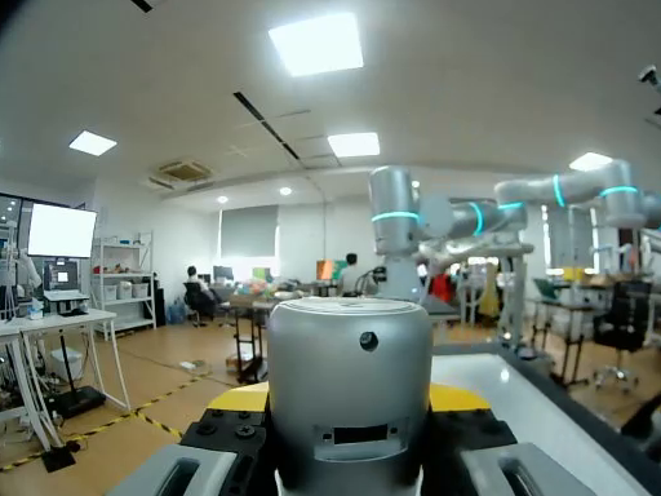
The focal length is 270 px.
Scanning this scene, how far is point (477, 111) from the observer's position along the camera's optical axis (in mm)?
2327

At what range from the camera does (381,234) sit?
553 mm

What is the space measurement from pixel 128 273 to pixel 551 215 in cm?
747.0

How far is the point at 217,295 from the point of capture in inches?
193.61

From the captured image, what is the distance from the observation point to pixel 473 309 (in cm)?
375.5

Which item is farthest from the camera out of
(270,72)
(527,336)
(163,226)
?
(163,226)

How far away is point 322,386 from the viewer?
6.5 cm

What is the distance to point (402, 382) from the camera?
2.59 inches

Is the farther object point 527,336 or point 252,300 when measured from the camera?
point 527,336

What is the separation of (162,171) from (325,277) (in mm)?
3326

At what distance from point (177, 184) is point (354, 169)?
3155 mm

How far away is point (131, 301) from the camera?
11.526 ft

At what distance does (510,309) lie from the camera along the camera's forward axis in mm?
1970

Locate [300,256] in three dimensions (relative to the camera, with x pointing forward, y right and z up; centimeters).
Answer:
(501.6, -55.8, -15.2)

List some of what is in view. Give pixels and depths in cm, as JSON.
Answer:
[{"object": "silver inspection probe", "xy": [350, 428], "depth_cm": 6.3}]

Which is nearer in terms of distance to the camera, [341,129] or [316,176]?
[341,129]

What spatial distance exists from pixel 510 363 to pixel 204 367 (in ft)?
9.238

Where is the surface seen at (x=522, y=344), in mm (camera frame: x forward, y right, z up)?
(1892, 1701, -840)
